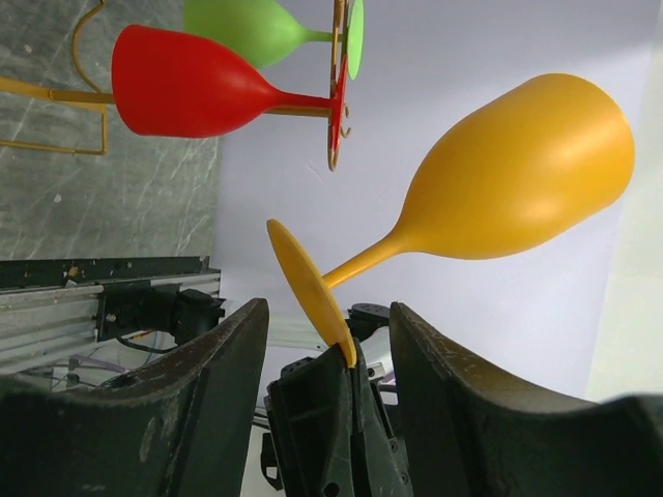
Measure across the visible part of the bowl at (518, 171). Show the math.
Actual size ≈ 17.4 cm
Edges: (298, 301), (614, 102)
Size in pixels = sqrt((614 - 298)^2 + (301 - 102)^2) = 373 px
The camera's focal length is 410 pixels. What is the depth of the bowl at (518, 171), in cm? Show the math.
Depth = focal length * actual size / size in pixels = 410 * 17.4 / 373 = 19.1 cm
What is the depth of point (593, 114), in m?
0.186
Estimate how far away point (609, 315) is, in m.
0.878
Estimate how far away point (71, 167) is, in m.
0.489
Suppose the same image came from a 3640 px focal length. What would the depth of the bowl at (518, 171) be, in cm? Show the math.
Depth = focal length * actual size / size in pixels = 3640 * 17.4 / 373 = 169.8 cm
